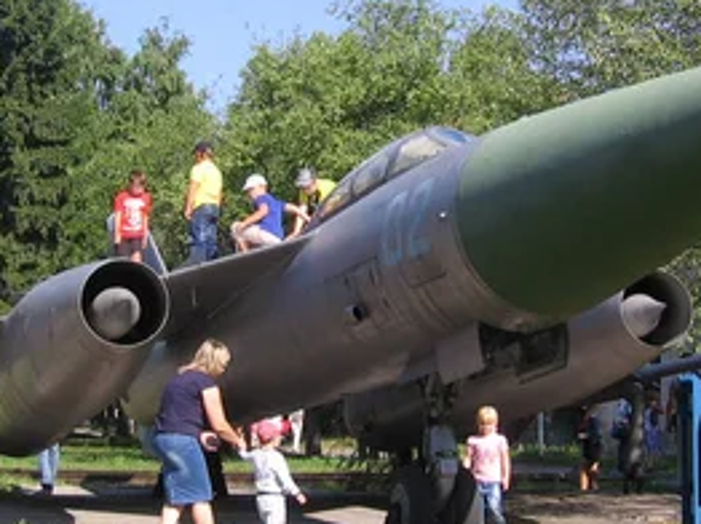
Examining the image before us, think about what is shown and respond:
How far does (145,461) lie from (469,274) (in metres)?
19.1

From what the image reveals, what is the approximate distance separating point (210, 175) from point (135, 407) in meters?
2.25

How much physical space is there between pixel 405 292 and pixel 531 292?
1205 millimetres

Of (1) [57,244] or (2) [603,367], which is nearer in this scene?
(2) [603,367]

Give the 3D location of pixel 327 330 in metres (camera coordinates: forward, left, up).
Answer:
(10.49, 0.15, -0.46)

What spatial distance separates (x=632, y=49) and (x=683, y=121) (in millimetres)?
9262

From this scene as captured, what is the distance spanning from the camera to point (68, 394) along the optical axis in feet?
38.5

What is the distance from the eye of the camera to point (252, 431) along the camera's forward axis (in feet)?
35.2

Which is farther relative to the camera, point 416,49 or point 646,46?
point 416,49

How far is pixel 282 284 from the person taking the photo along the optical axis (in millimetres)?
11269

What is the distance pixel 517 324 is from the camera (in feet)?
28.9

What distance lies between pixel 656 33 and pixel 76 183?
20.3m

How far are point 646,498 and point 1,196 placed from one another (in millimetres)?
19625

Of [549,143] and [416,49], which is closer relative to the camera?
[549,143]

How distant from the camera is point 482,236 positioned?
8305mm

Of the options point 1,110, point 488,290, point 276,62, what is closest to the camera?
point 488,290

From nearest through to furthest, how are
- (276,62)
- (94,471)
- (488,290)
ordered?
(488,290) → (94,471) → (276,62)

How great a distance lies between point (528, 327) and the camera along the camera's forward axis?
8.88 meters

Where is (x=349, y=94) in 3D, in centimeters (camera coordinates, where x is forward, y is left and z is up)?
(3573, 3, 390)

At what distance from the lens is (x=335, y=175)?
3380 centimetres

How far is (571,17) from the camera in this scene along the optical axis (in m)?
18.5

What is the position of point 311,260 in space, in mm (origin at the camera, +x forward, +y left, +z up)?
(10817, 271, 11)

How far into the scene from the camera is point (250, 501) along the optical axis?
1512cm
